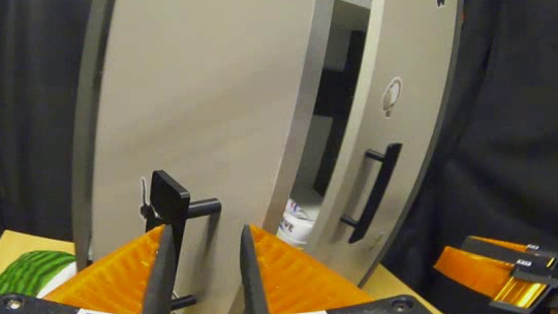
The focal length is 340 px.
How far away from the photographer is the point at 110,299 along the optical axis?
86 mm

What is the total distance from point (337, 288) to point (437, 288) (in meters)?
0.926

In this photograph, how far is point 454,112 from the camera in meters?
0.821

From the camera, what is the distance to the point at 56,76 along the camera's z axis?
609mm

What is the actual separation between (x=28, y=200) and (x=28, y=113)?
11.12 inches

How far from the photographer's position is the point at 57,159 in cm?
69.0

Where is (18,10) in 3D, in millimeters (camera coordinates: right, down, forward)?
(-579, -343, 496)

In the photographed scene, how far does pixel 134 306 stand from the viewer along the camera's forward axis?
0.086m

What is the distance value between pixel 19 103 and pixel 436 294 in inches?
48.99

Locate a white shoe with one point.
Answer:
(293, 220)

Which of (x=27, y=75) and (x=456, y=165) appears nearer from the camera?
(x=27, y=75)

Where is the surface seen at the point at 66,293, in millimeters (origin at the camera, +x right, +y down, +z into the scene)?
(-62, 55, 82)

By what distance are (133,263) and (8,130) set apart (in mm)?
782

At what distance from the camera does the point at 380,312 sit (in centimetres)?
8.5

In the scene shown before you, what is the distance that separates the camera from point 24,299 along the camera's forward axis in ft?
0.224

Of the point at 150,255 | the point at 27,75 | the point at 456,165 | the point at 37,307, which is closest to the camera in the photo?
the point at 37,307

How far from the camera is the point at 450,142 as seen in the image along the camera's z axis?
2.800 feet

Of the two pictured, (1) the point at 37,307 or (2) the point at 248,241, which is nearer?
(1) the point at 37,307
